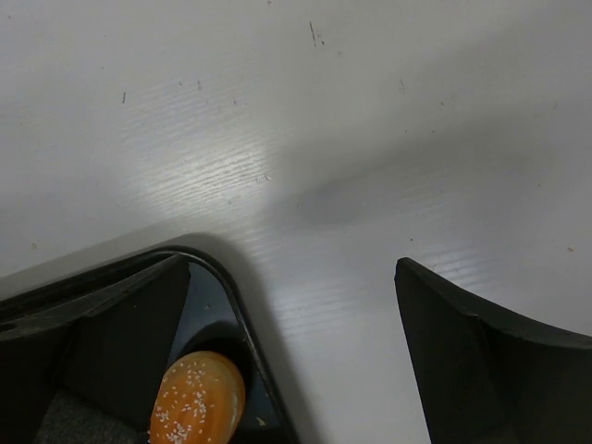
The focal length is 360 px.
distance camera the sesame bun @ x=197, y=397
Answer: ~206 millimeters.
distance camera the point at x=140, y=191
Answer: ~223 millimeters.
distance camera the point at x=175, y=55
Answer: ~203 millimeters.
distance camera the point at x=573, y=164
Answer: ~198 millimeters.
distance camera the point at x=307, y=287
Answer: ~227 millimeters.
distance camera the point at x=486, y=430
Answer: ~77 millimeters.
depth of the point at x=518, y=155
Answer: ~199 millimeters.
